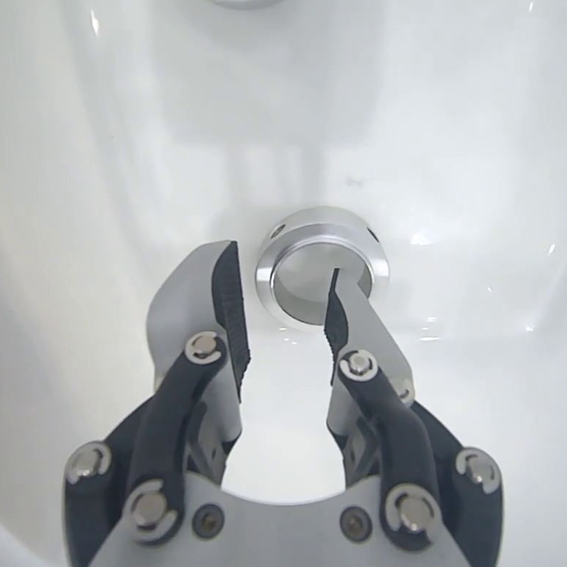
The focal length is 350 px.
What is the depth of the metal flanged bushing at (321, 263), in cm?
12.7
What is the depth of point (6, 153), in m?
0.12
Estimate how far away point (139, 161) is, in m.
0.12
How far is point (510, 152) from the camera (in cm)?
11.3
